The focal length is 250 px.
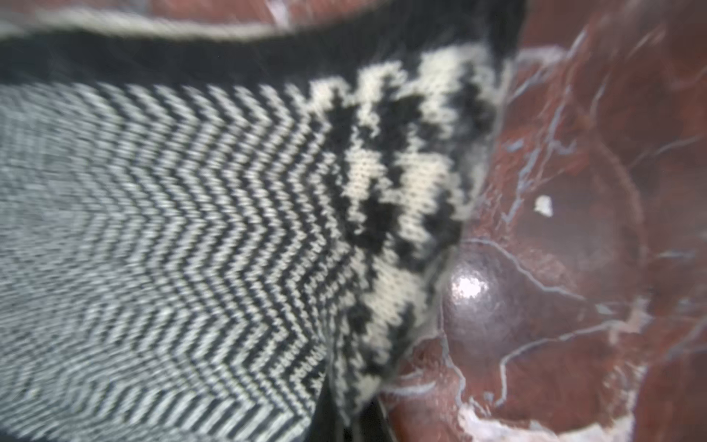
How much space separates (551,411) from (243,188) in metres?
0.151

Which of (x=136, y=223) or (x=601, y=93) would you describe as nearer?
(x=601, y=93)

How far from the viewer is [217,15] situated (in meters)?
0.095

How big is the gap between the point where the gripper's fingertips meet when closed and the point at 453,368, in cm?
4.7

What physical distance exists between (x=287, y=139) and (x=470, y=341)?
10.5 centimetres

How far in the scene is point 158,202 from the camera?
0.102 metres

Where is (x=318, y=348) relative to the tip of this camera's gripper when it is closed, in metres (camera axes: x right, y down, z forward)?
(-0.012, -0.001, 0.010)

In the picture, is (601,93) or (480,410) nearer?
(601,93)

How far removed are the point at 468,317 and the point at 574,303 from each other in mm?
38

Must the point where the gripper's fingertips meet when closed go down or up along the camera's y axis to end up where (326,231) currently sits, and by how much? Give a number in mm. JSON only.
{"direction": "up", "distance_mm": 48}

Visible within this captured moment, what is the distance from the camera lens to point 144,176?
0.332ft

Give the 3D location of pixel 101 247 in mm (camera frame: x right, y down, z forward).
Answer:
(-107, 10, 109)

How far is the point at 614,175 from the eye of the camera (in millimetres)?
84

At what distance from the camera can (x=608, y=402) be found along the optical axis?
97 millimetres

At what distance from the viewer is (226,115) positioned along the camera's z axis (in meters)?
0.092

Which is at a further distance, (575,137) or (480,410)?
(480,410)

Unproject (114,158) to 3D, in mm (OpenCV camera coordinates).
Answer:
(-94, -25, 101)

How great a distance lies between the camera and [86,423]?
0.129m

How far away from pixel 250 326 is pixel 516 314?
10.9cm

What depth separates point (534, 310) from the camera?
96 mm

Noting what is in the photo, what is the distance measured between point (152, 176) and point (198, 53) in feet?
0.158

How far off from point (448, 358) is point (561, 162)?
82 millimetres

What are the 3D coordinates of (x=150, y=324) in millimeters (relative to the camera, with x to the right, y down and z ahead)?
(-89, 43, 114)

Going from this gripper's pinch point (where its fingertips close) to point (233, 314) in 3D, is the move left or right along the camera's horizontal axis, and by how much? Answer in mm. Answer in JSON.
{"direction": "left", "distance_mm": 49}

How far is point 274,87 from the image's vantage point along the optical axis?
0.088m
